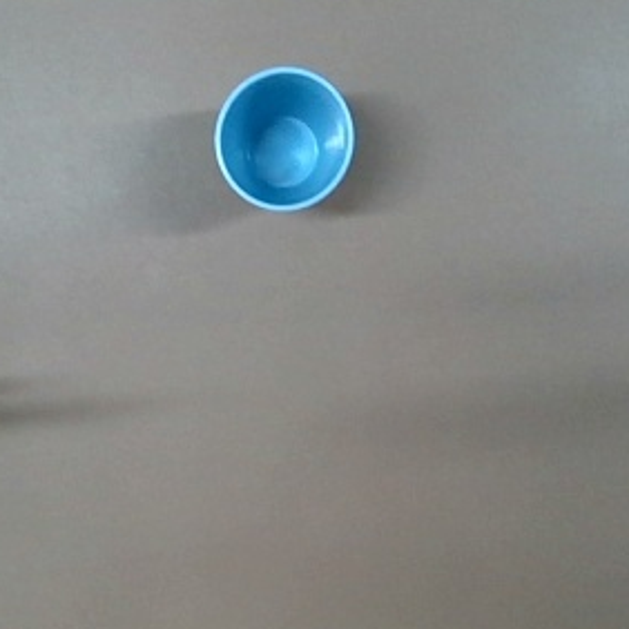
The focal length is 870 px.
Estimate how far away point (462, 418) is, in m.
0.622
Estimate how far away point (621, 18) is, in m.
0.570
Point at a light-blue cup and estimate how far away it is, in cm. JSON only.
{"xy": [286, 134], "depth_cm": 58.2}
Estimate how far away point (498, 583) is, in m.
0.644
